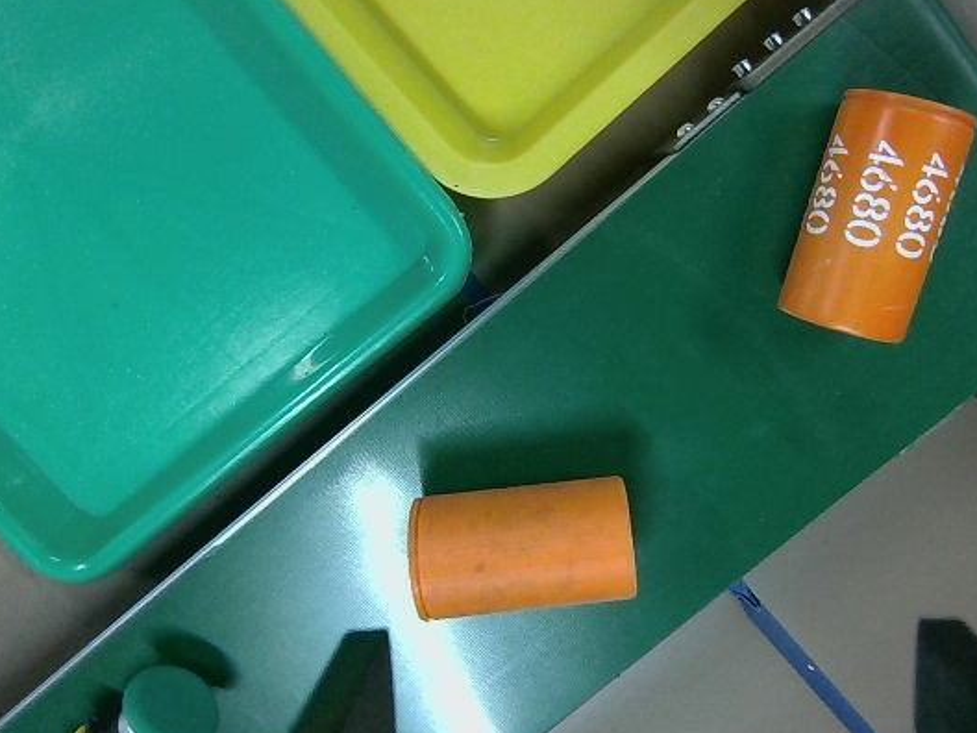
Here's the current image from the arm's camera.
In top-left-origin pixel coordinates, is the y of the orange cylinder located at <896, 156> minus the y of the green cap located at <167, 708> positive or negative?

negative

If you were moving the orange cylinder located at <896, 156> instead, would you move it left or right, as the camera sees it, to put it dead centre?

left

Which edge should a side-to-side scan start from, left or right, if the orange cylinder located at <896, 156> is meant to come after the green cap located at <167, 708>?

left

